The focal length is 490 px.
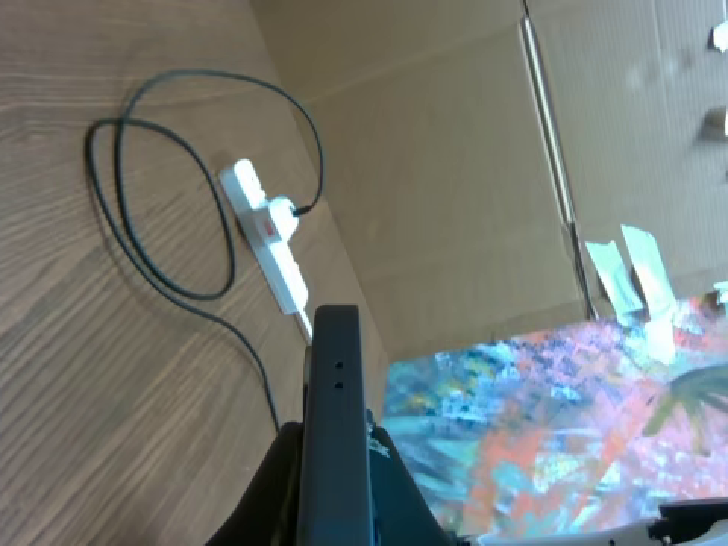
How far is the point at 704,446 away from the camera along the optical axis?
1.123m

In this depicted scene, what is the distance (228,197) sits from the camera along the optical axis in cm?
59.5

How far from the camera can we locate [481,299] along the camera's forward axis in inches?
41.29

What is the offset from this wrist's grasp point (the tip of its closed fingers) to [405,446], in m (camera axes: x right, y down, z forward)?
(0.109, 0.404, 1.151)

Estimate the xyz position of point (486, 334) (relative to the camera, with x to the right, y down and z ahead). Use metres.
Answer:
(0.264, 0.133, 1.081)

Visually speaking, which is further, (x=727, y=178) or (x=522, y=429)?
(x=522, y=429)

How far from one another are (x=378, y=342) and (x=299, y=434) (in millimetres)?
1017

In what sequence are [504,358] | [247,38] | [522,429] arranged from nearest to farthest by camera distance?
1. [247,38]
2. [504,358]
3. [522,429]

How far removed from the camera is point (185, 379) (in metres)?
0.426

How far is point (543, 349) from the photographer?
107.8 cm

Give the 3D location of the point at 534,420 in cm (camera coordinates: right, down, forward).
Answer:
(39.4, 34.2, 115.4)

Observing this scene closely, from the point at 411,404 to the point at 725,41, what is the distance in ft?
3.010

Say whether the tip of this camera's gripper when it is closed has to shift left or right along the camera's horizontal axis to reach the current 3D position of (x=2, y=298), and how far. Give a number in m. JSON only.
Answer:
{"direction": "left", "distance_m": 0.212}

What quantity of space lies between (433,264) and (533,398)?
15.62 inches

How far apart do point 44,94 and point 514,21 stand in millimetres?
754

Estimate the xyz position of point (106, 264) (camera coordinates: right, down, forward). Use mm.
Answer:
(-200, -7, 373)

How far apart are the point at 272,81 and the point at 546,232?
59.3 cm

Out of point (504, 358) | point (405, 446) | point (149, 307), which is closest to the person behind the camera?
point (149, 307)

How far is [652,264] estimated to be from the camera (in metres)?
0.974

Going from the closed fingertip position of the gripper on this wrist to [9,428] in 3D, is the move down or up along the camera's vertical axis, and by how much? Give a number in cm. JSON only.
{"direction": "down", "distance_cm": 5.4}

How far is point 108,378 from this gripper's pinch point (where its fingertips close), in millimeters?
310

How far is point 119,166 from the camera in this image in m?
0.413

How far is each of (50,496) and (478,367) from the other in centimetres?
95.2

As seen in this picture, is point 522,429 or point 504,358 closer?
point 504,358

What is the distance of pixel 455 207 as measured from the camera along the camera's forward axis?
3.209 ft

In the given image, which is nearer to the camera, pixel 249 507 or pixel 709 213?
pixel 249 507

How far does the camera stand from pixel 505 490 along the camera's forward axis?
1.248 m
